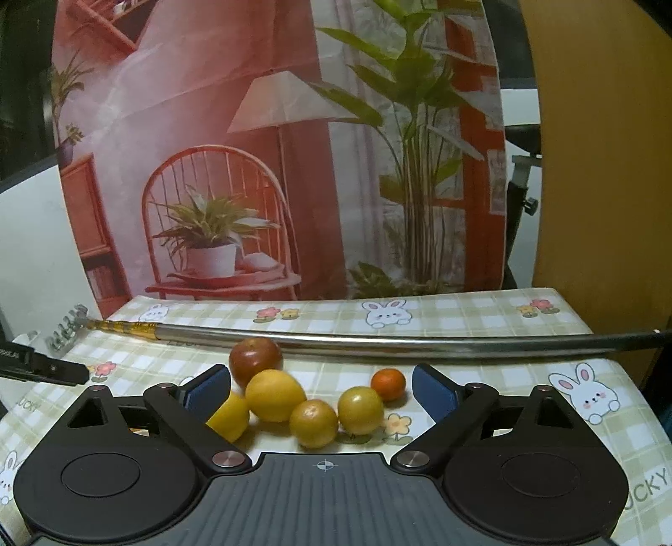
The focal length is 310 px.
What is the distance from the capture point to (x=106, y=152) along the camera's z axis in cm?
64.2

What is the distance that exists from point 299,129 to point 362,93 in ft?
0.506

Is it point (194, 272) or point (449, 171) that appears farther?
point (194, 272)

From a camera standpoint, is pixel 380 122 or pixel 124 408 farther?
pixel 380 122

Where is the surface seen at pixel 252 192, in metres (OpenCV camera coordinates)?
(-0.161, -0.228, 0.672)

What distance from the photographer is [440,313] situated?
463 mm

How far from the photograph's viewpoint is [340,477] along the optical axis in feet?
0.166

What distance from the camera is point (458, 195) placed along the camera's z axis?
0.611 m

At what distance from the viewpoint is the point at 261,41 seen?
19.87 inches

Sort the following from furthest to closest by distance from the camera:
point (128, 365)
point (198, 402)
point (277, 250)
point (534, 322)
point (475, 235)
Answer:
1. point (277, 250)
2. point (475, 235)
3. point (128, 365)
4. point (534, 322)
5. point (198, 402)

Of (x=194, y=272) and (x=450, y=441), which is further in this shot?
(x=194, y=272)

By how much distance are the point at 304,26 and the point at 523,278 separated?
985 millimetres

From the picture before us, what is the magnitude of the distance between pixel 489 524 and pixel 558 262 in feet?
1.907

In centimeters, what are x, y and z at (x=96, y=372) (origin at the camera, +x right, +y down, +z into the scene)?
(-37.5, 12.9, 41.0)

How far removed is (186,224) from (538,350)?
30.25 inches

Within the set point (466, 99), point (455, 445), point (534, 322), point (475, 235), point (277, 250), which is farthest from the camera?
point (277, 250)

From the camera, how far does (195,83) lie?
1.825ft

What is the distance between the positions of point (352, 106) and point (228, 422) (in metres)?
0.602

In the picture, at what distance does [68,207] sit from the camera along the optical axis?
72.4 centimetres

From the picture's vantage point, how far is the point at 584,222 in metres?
0.374

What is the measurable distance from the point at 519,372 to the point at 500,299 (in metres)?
0.191

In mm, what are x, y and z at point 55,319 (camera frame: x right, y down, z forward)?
(-1270, 119, 1082)

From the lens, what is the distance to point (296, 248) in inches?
28.63
